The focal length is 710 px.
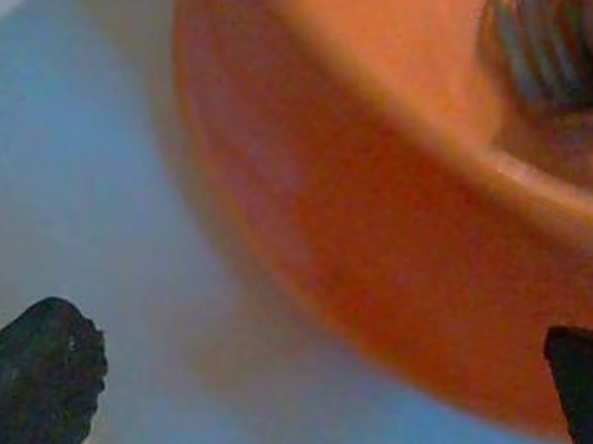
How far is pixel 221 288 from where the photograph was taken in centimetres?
14.7

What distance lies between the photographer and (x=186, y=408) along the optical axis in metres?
0.13

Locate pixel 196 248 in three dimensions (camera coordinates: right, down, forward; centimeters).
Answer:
(-2.2, 0.6, 15.3)

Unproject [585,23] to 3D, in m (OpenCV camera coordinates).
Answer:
(0.062, -0.043, 0.160)

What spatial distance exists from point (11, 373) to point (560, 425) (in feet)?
0.25

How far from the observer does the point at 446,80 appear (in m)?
0.16

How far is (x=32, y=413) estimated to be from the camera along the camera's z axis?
7.7 cm

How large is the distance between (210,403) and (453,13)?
0.345 feet

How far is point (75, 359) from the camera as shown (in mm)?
93

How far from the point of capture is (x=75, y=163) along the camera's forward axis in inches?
6.64

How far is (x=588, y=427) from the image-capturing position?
0.299 feet

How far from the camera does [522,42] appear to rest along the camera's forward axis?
16.8cm

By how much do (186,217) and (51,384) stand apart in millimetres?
78

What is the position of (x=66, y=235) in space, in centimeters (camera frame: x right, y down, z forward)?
(-5.2, 0.3, 15.6)

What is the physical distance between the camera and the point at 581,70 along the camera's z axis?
6.46 inches
